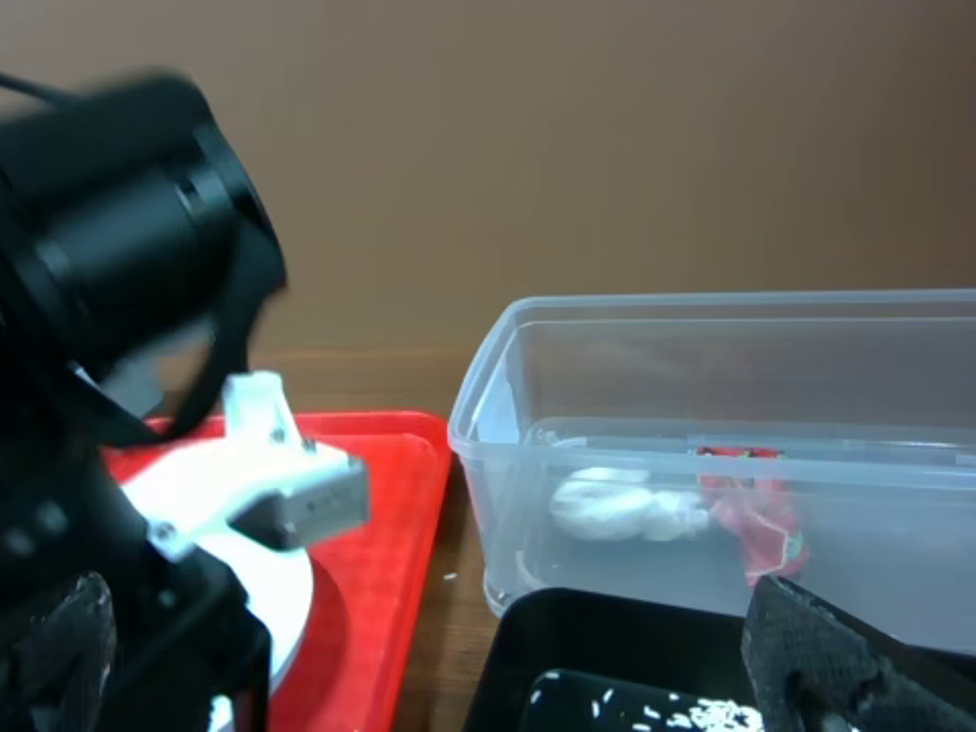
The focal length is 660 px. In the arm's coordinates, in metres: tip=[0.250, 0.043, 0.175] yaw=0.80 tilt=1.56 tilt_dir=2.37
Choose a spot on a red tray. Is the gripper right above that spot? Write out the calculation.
Red tray: pixel (338, 694)
Going straight down, the gripper lands: below the image
Offset right in the image ~ -0.065 m
Offset up in the image ~ 0.136 m
Image right, in the arm's axes = (cos(yaw), sin(yaw)) = (cos(0.80), sin(0.80)) = (0.697, 0.717)
Image up, in the arm's axes = (-sin(yaw), cos(yaw)) = (-0.717, 0.697)
Move = offset right * image right + offset up * image up = -0.065 * (0.697, 0.717) + 0.136 * (-0.717, 0.697) = (-0.143, 0.048) m
Target = tip + move = (0.250, 0.043) + (-0.143, 0.048) = (0.107, 0.091) m
Length of the move = sqrt((-0.143)**2 + 0.048**2) = 0.151 m
Lined up (within 0.02 m)? 0.151 >= 0.02, so no
